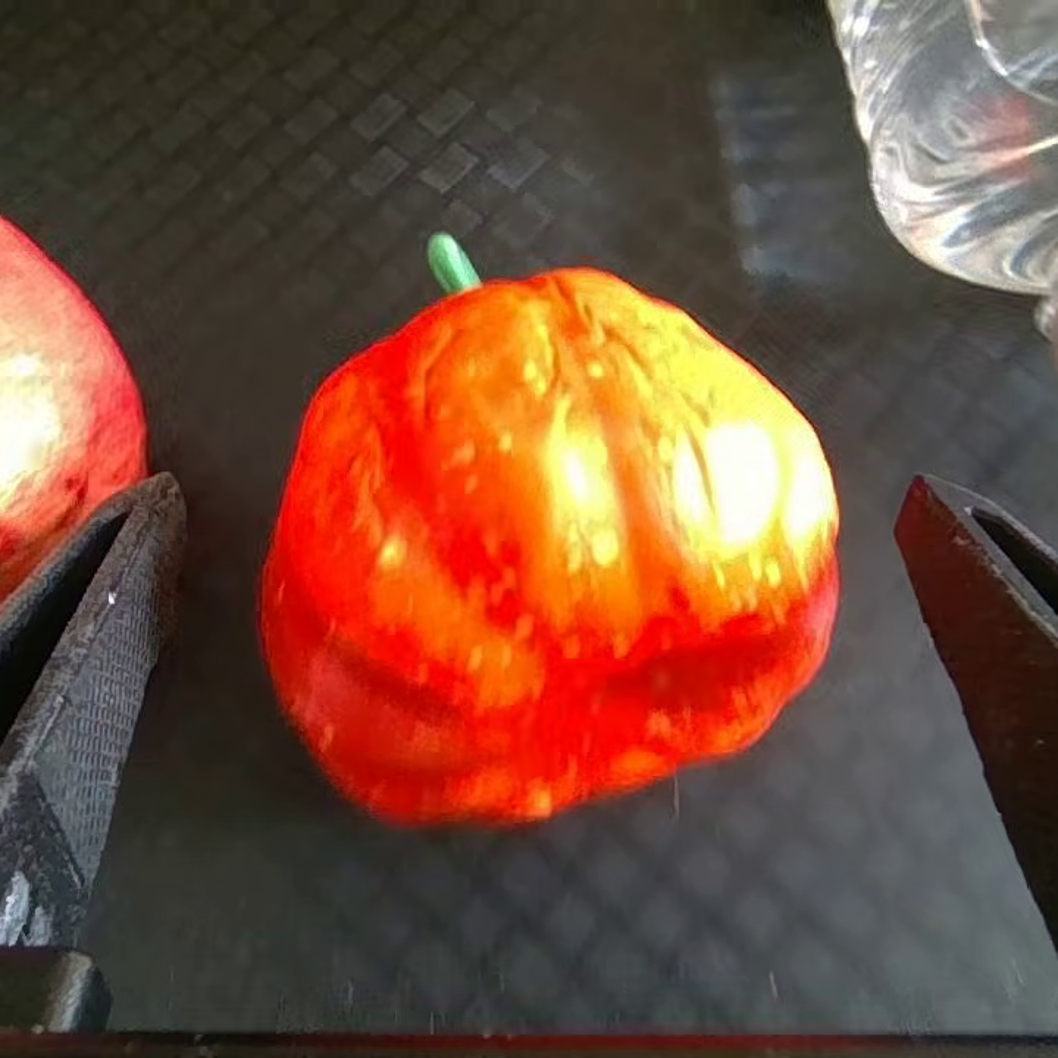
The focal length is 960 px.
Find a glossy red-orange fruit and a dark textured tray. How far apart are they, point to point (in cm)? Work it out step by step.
Glossy red-orange fruit: pixel (553, 567), depth ≈ 9.9 cm
Dark textured tray: pixel (232, 149), depth ≈ 20.6 cm
Gap in the image plane ≈ 10.4 cm
Depth gap = 20.6 - 9.9 = 10.7 cm
Straight-line distance = √(gap in the image plane² + depth gap²) = √(10.4² + 10.7²) = 14.9 cm
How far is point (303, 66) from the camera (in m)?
0.212
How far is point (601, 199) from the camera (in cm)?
19.5
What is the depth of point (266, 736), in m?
0.166
